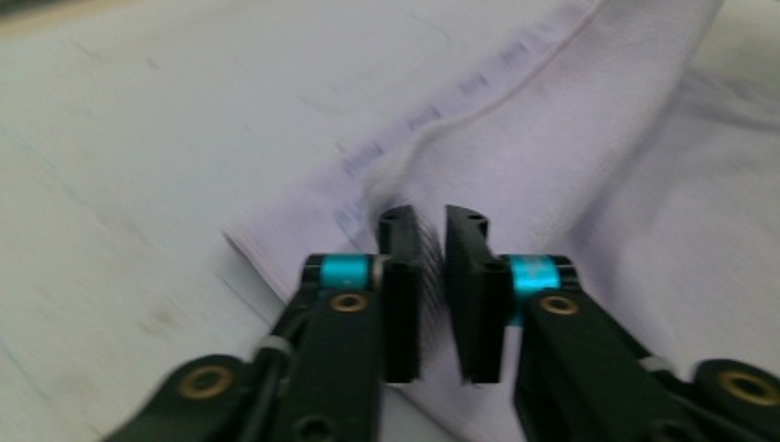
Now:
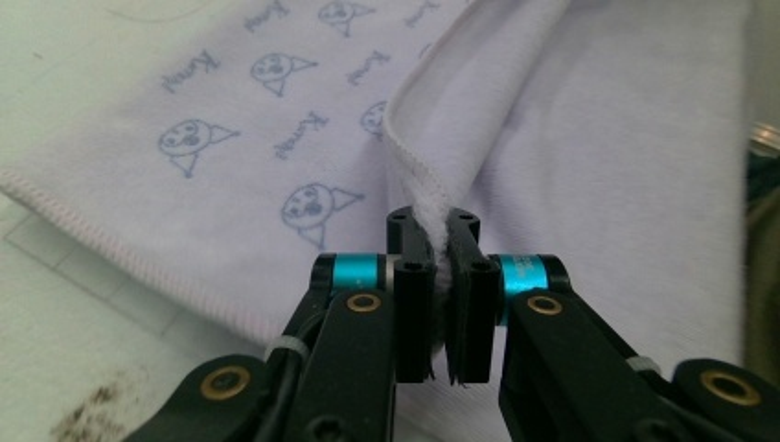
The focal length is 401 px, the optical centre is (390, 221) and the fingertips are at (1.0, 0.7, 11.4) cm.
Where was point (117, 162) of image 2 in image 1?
[305, 227]
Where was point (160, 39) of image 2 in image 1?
[340, 127]
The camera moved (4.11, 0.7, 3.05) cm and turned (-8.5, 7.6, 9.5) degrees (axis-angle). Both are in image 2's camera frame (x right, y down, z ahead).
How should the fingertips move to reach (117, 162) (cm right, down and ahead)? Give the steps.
In image 1: (305, 227)
Lens distortion: small
With the camera's turn undone = (305, 227) rotated by (8.5, -7.6, -9.5) degrees = (244, 186)
Disparity in x = 244 − 117 = 127 px
Pixels from centre = 244 − 390 = -146 px
Depth = (focal length × move right − pixels from centre × move ahead) / disparity = (401 × 4.11 − (-146) × 3.05) / 127 = (1648.11 − (-445.3)) / 127 = 2093.41 / 127 = 16.5 cm
Right of the camera ≈ -11.4 cm
Down from the camera ≈ -2.4 cm
Offset = (right, down, depth) − fingertips = (-11.4, -2.4, 16.5) − (1.0, 0.7, 11.4) = (-12.4, -3.1, 5.1) cm
Between the fingers? no
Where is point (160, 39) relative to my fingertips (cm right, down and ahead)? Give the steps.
In image 1: (340, 127)
Lens distortion: small
With the camera's turn undone = (340, 127) rotated by (8.5, -7.6, -9.5) degrees = (260, 73)
Disparity in x = 260 − 160 = 100 px
Pixels from centre = 260 − 390 = -130 px
Depth = (focal length × move right − pixels from centre × move ahead) / disparity = (401 × 4.11 − (-130) × 3.05) / 100 = (1648.11 − (-396.5)) / 100 = 2044.61 / 100 = 20.4 cm
Right of the camera ≈ -11.8 cm
Down from the camera ≈ -9.4 cm
Offset = (right, down, depth) − fingertips = (-11.8, -9.4, 20.4) − (1.0, 0.7, 11.4) = (-12.8, -10.1, 9.0) cm
Between the fingers? no
